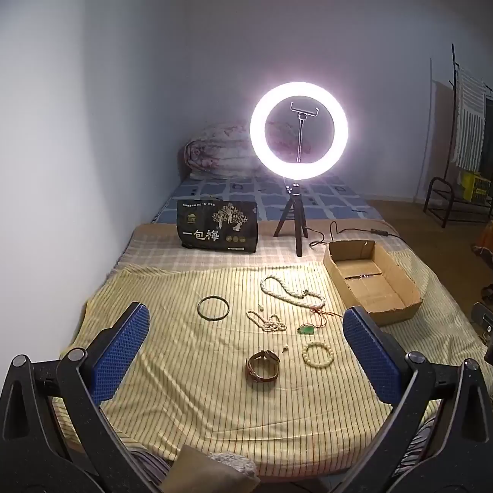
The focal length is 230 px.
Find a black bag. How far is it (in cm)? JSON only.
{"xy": [214, 225], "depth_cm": 66.6}
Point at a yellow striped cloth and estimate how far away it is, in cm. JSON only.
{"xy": [185, 391], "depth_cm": 32.7}
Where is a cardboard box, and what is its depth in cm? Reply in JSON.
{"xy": [364, 272], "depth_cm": 57.0}
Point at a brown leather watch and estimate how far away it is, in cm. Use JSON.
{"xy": [267, 357], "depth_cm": 38.2}
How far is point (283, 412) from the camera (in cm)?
29.4
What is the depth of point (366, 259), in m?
0.62
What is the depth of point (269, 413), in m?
0.29
